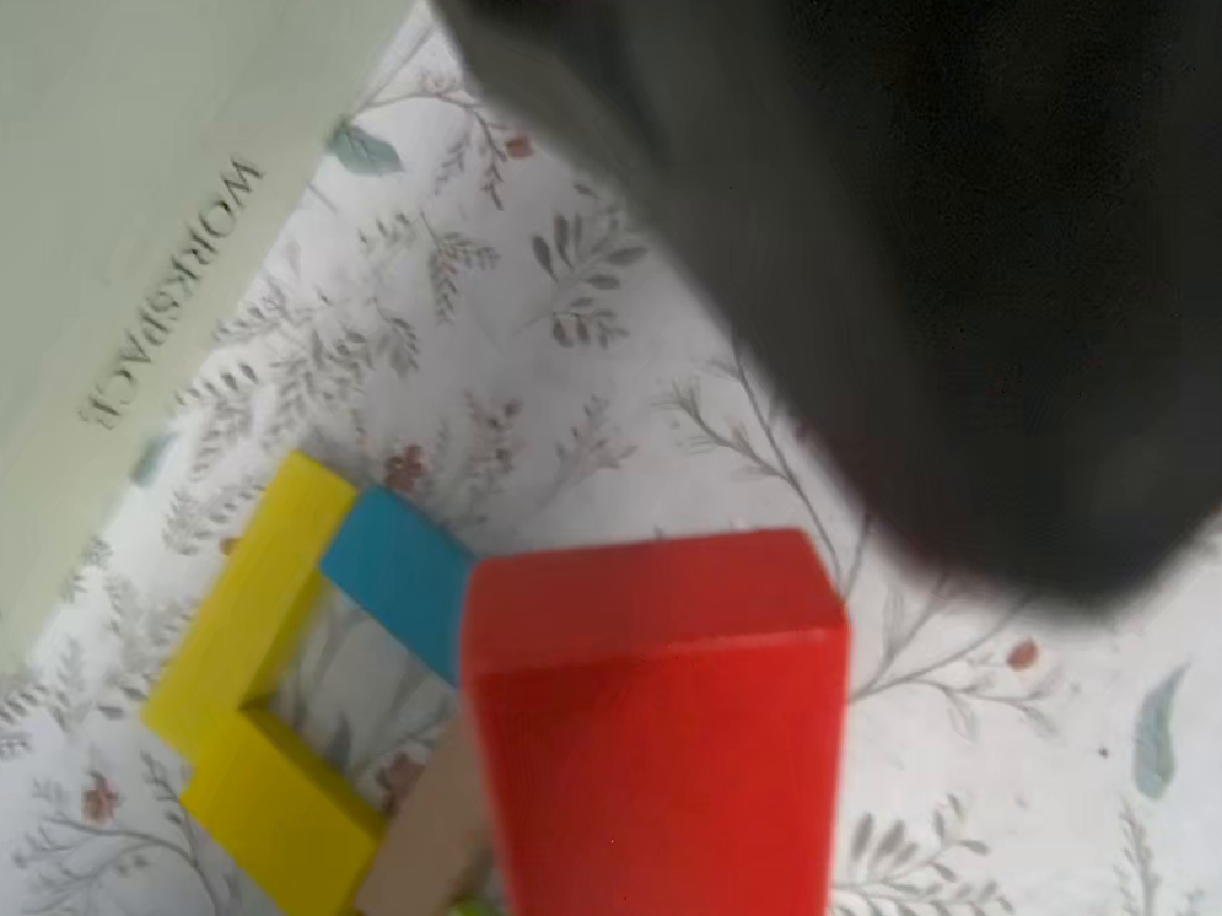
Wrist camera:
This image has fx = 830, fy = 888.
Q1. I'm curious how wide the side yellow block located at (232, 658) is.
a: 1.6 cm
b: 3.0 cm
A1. b

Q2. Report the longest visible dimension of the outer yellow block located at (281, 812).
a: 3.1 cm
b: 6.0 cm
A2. b

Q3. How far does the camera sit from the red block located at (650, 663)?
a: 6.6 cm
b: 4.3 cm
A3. a

